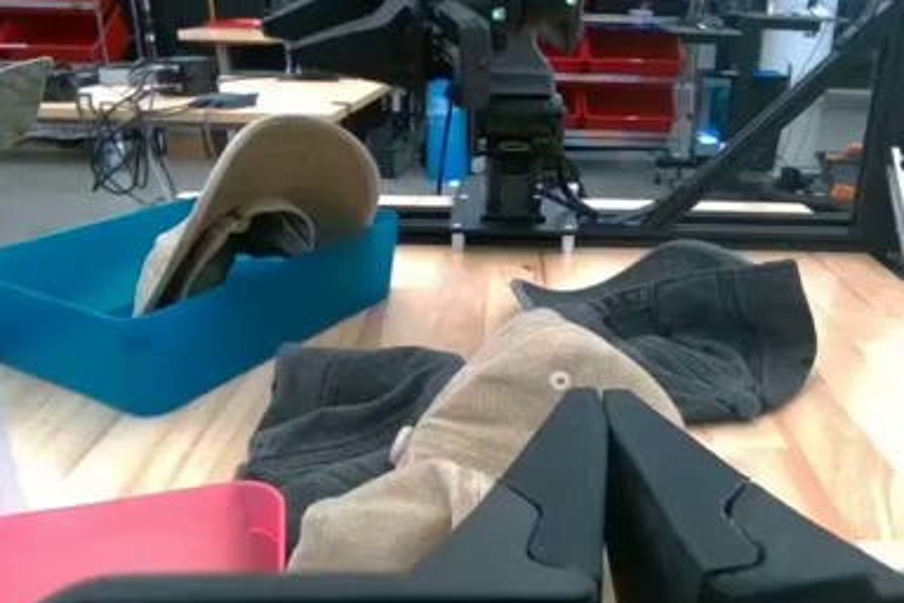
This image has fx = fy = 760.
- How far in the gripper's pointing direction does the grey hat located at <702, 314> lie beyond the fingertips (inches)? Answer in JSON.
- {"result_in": 15.4}
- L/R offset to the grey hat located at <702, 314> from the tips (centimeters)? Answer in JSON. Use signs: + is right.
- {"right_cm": 10.4}
